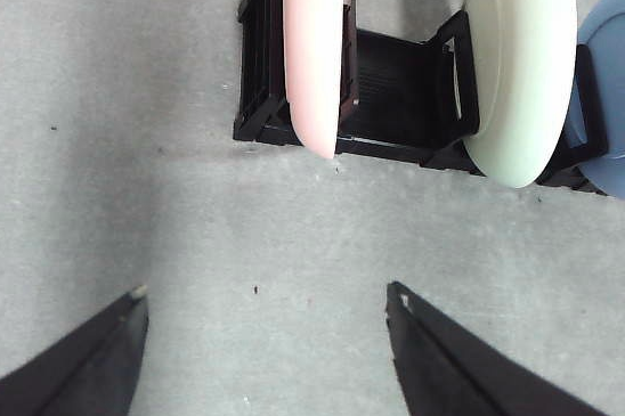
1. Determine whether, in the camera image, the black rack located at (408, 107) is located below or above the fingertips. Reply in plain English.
The black rack located at (408, 107) appears above the fingertips in the camera image.
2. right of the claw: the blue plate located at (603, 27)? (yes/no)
Yes
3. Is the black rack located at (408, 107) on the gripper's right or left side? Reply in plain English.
Relative to the gripper, the black rack located at (408, 107) is on the right.
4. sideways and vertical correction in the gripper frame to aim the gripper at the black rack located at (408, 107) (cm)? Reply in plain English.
The in-plane displacement from the gripper axis to the black rack located at (408, 107) amounts to 12.5 cm to the right and 3.4 cm down.
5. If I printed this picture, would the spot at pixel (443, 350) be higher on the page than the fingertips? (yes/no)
No.
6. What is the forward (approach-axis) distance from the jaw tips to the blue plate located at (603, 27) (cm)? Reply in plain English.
The remaining forward travel before the fingers are even with the blue plate located at (603, 27) is 34.8 cm.
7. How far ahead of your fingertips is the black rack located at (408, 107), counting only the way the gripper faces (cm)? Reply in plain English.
The approach-axis offset between the TCP and the black rack located at (408, 107) is 35.2 cm.
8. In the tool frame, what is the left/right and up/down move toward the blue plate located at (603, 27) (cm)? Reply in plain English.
The sideways and vertical offset from the gripper's axis to the blue plate located at (603, 27) is 28.0 cm to the right and 3.5 cm up.
